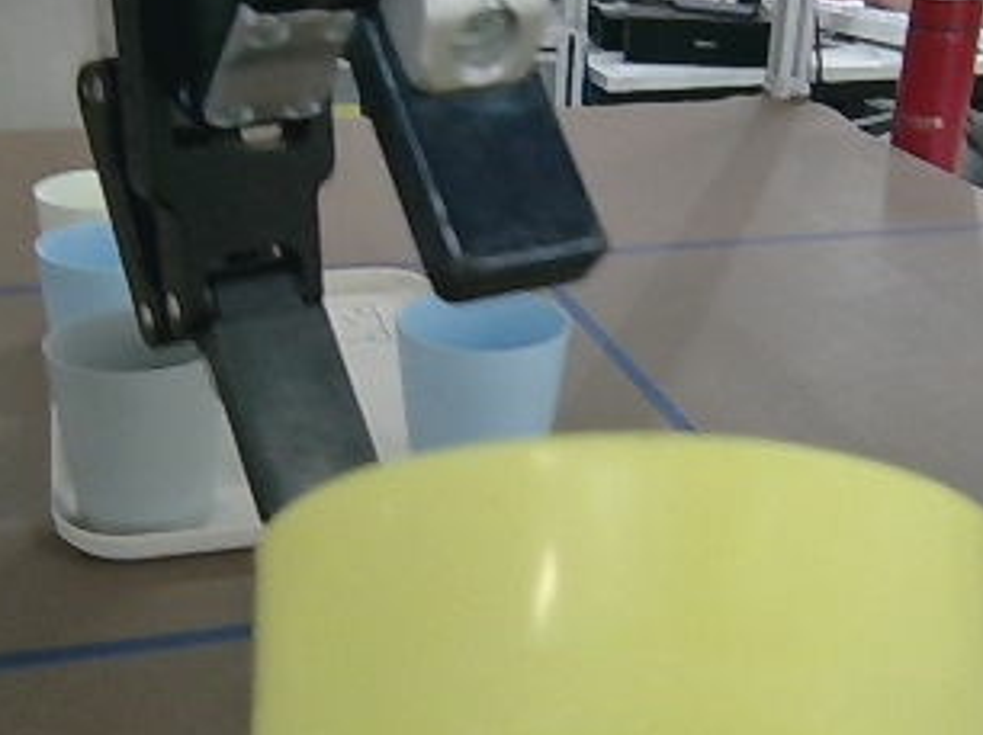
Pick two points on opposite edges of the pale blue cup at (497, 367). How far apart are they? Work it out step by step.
True size ≈ 6.9 cm
Endpoints: (403, 375), (563, 363)
Size in pixels = √((563 - 403)² + (375 - 363)²) = 160 px
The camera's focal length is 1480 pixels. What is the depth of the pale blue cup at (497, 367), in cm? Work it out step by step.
Distance = focal length × true size / size in pixels = 1480 × 6.9 / 160 = 63.8 cm
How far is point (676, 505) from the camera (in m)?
0.121
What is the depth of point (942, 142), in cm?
133.7
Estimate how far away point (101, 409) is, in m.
0.600
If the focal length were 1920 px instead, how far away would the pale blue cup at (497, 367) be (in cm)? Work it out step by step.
Distance = focal length × true size / size in pixels = 1920 × 6.9 / 160 = 82.8 cm
